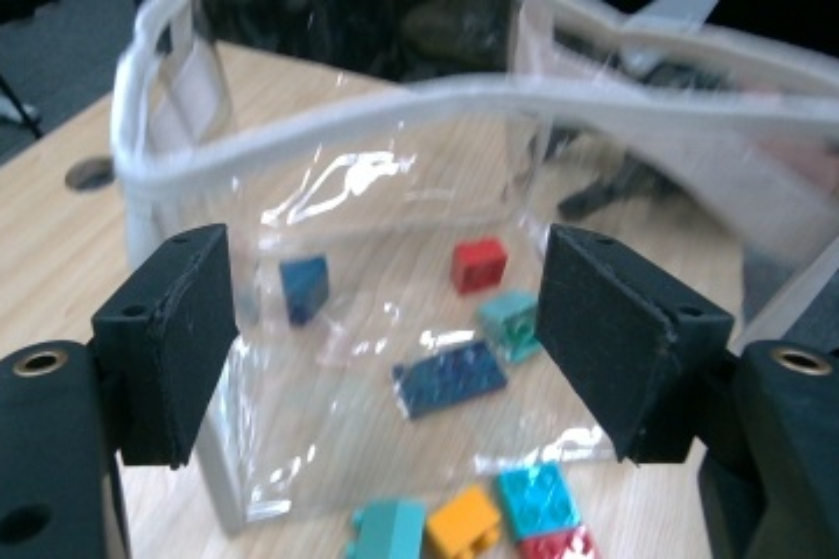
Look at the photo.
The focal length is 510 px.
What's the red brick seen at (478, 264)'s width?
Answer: 39 millimetres or so.
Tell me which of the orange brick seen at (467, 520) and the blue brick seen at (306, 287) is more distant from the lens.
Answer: The more distant is the blue brick.
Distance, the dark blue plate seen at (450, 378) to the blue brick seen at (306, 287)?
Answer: Straight line: 107 millimetres.
